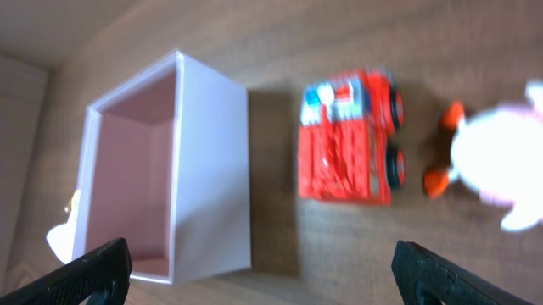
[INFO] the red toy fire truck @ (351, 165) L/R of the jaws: right
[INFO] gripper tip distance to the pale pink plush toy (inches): 5.2
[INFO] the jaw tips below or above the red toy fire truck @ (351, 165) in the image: below
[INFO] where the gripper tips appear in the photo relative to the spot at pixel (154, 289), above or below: above
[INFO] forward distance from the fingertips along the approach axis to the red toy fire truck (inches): 2.7
